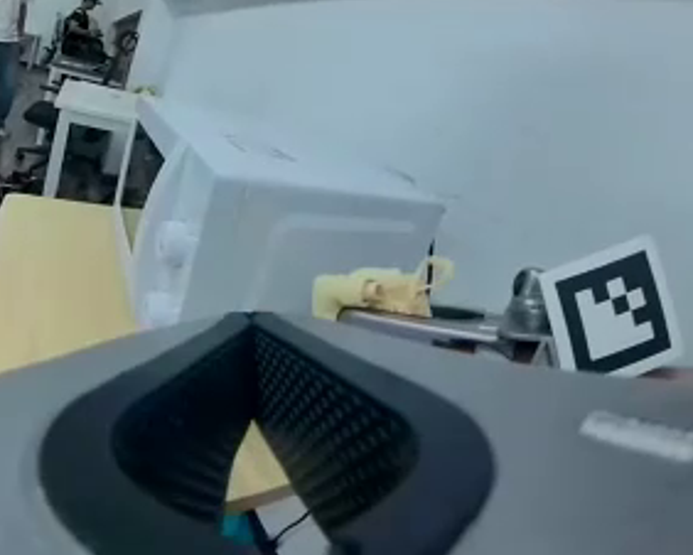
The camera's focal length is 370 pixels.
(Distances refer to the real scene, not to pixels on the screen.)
The vector from point <529, 104> to point <546, 3> has a length of 15.5 cm.
The distance between the lens and point <246, 278> is 32.0 cm.
Looking through the camera, point <529, 104> is about 49.2 cm away.
The nearer to the camera, of point <254, 133> and point <291, 35>, is point <254, 133>.
